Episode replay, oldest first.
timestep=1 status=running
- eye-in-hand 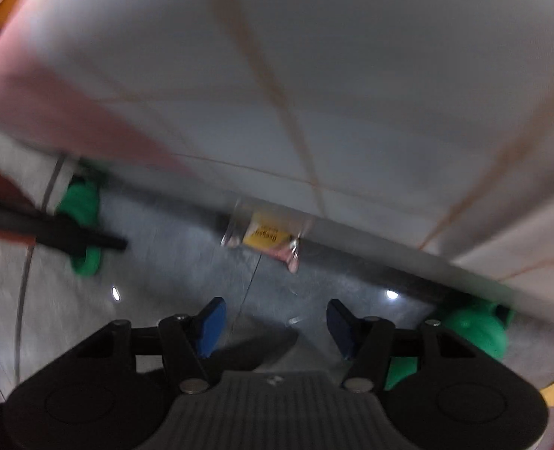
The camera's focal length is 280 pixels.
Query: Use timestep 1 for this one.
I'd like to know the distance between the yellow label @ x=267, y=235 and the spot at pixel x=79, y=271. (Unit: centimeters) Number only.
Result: 45.1
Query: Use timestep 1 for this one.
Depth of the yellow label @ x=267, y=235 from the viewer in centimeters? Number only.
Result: 41.2
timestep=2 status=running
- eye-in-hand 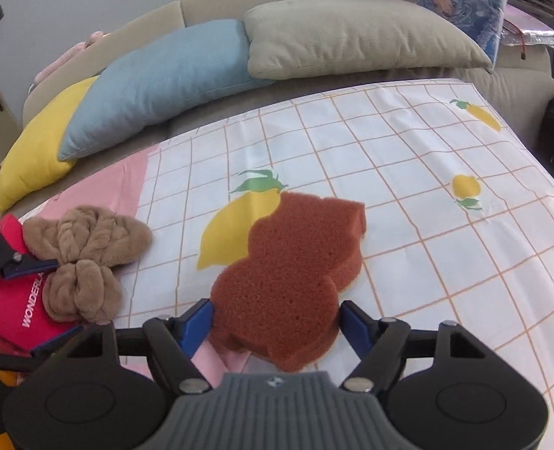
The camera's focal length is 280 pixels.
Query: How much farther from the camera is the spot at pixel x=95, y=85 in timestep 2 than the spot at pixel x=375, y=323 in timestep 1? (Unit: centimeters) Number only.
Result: 39.1
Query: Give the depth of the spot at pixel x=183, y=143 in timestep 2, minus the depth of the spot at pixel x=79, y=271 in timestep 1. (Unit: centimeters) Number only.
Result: -15.9
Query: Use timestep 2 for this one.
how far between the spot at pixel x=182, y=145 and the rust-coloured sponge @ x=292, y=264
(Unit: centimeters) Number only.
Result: 28.5
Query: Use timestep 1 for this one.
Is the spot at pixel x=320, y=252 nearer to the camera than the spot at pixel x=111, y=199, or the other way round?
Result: spot at pixel x=320, y=252
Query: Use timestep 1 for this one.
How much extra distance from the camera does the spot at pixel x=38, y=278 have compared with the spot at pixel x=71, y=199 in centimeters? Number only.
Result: 10.9
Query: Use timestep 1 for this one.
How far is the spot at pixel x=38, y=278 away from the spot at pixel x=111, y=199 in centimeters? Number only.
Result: 43.9
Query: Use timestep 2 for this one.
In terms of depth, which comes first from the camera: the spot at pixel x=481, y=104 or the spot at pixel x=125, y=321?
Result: spot at pixel x=125, y=321
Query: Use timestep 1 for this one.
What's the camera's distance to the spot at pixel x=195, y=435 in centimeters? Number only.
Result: 3.9
